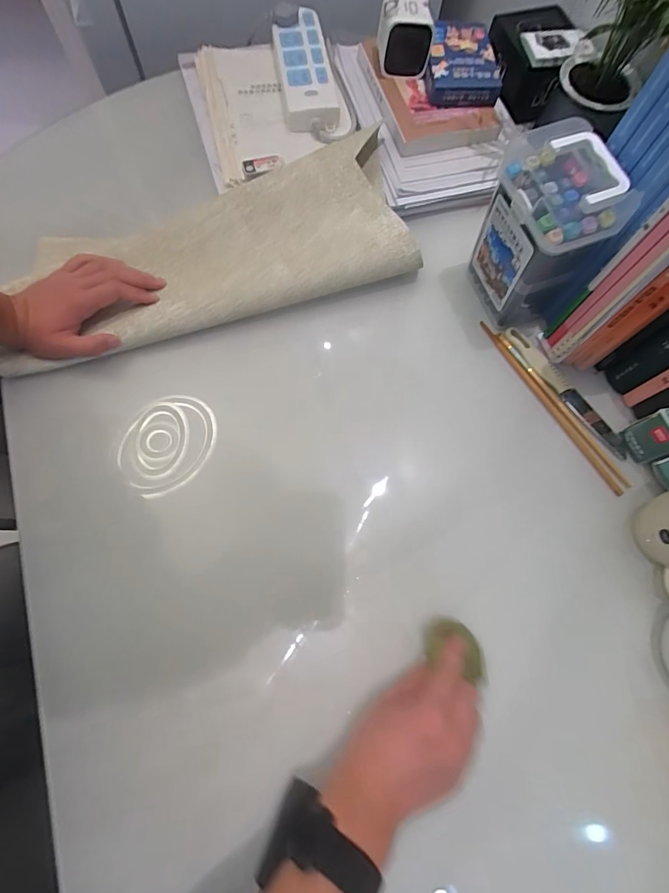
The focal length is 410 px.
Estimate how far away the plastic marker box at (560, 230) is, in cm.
46.0
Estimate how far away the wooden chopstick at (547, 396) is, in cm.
50.1
